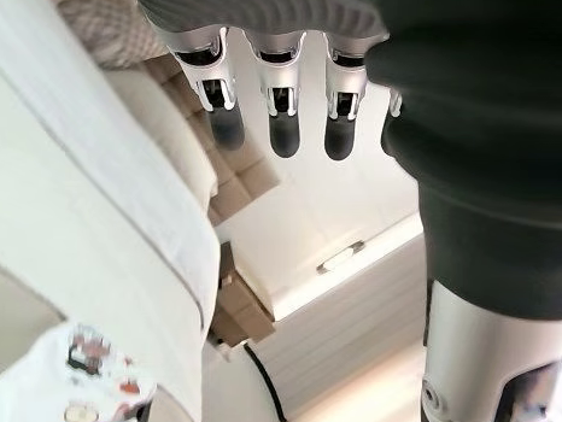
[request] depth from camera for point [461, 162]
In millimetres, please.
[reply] 50 mm
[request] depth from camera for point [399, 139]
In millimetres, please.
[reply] 58 mm
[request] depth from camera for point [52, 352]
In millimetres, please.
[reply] 426 mm
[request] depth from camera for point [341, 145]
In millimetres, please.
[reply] 168 mm
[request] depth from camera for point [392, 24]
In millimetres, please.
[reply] 56 mm
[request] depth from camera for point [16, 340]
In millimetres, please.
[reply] 427 mm
